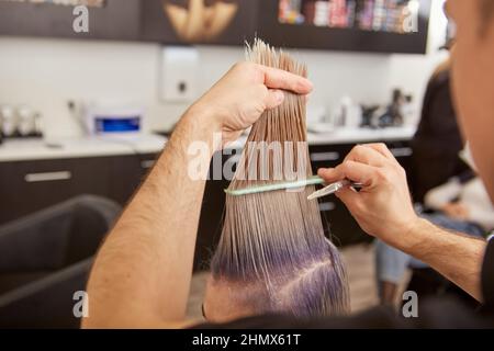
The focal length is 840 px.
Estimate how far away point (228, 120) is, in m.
1.008
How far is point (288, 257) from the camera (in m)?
1.078
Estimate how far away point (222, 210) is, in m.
1.047
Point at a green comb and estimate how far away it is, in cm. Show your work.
Location: (276, 187)
Edges: (226, 193), (323, 180)
Size in the image = sqrt((323 - 226)**2 + (193 - 180)**2) = 98 px
Actual size ~ 12.5 cm
Depth = focal length * actual size / size in the image = 840 * 12.5 / 98 = 107.1 cm
